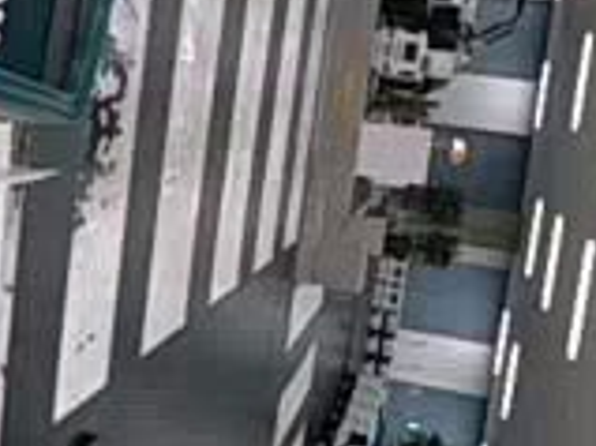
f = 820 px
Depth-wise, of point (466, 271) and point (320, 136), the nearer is point (320, 136).
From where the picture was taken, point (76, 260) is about 2.49 metres away.
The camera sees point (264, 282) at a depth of 5.52 metres.
